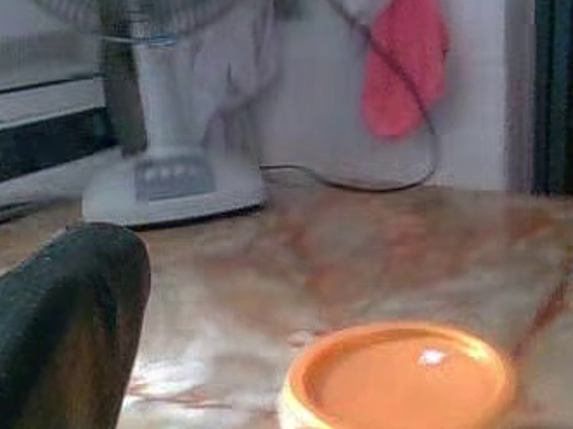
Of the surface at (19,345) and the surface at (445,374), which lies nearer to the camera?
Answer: The surface at (19,345)
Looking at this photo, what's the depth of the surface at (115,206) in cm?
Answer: 83.8 centimetres
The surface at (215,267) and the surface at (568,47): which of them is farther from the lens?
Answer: The surface at (568,47)
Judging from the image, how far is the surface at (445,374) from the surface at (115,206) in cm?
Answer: 54.5 centimetres
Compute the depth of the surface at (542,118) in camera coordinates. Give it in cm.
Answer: 96.5 centimetres
